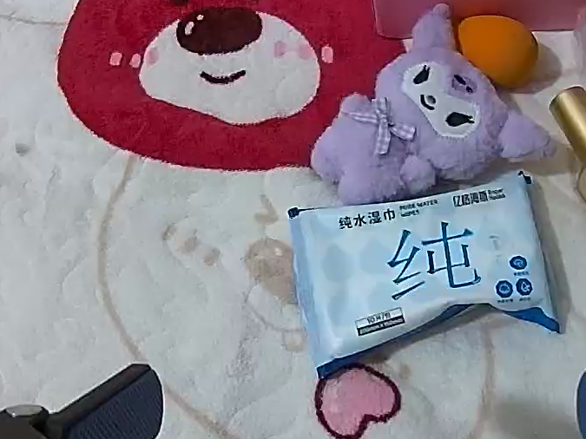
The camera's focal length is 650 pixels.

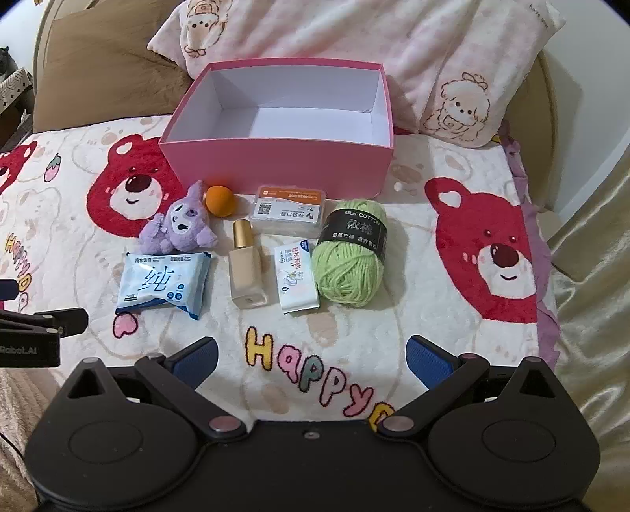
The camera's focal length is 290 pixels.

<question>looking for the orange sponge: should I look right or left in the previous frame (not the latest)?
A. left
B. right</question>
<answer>B</answer>
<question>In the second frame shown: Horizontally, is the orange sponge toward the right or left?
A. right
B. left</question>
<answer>B</answer>
